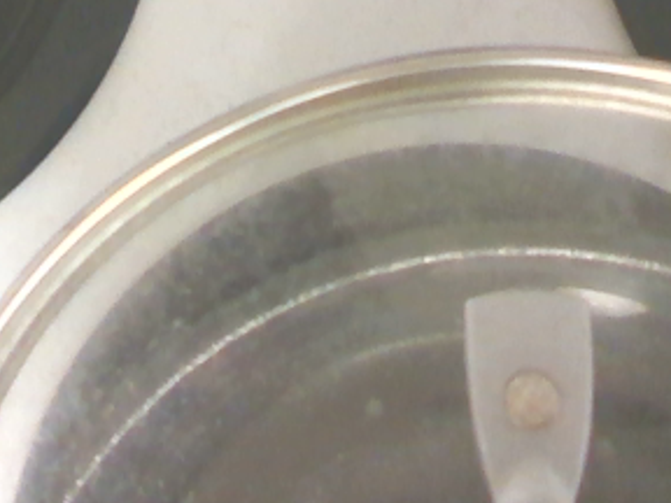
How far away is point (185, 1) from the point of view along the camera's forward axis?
0.991ft

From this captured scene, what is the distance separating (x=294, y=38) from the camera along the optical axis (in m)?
0.302

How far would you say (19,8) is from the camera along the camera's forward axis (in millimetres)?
296

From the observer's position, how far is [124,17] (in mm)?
299

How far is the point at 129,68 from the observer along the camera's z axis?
0.301 metres

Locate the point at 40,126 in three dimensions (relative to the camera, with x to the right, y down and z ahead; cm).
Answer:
(-6.3, -2.6, 29.7)

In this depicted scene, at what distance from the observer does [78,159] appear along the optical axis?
300 mm

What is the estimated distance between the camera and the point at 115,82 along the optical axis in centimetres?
30.1

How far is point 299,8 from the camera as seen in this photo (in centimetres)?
30.2

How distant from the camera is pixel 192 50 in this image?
30.2 centimetres
